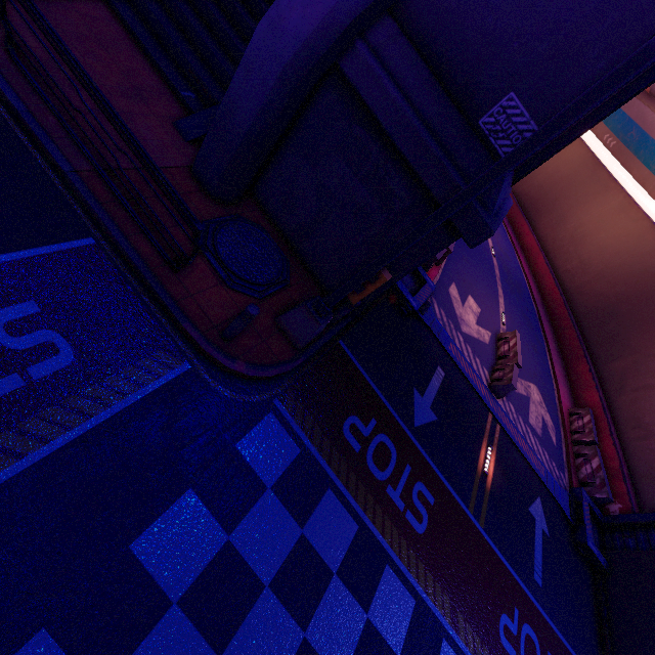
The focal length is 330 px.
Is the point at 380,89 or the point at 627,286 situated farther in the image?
the point at 627,286

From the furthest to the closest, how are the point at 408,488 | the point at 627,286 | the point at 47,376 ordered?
the point at 627,286 → the point at 408,488 → the point at 47,376

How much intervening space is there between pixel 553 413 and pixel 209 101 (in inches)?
732

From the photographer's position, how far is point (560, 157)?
29.9 metres

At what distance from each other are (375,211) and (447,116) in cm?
203

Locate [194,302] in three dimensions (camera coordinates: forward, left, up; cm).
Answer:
(589, 238, 45)

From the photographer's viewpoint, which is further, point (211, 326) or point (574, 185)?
point (574, 185)

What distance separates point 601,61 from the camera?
15.5 ft

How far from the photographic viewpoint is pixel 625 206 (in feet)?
79.8

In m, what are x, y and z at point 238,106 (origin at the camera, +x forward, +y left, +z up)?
(6.03, 1.63, 4.06)

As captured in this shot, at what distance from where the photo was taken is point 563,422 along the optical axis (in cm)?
1595

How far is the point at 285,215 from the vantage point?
8.06 metres

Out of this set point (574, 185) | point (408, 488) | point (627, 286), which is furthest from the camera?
point (574, 185)

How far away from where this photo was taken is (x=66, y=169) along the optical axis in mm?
5473

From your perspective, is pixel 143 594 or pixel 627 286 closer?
pixel 143 594

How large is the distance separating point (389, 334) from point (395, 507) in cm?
462

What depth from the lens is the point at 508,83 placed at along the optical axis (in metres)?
5.34

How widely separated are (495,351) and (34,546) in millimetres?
15477

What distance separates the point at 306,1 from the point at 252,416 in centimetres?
668

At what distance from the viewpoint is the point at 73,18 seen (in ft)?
23.3

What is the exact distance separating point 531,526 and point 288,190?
12.0m

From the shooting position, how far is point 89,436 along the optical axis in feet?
14.0

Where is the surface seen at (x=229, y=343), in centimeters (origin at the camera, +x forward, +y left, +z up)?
(597, 178, -29)
